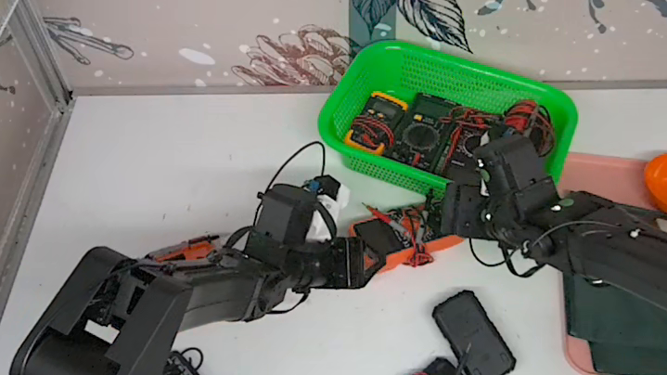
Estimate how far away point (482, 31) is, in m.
1.213
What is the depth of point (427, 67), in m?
1.169
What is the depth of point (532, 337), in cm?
92.6
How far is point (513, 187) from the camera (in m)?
0.723
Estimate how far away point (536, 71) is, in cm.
126.0
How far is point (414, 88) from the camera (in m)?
1.204
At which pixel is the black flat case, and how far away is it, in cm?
(476, 340), 88.7 cm
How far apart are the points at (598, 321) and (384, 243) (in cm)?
31.2
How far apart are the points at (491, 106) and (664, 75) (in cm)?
37.4
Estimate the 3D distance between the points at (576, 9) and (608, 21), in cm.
7.0
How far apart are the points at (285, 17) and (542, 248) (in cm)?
67.2
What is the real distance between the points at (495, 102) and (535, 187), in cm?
43.7
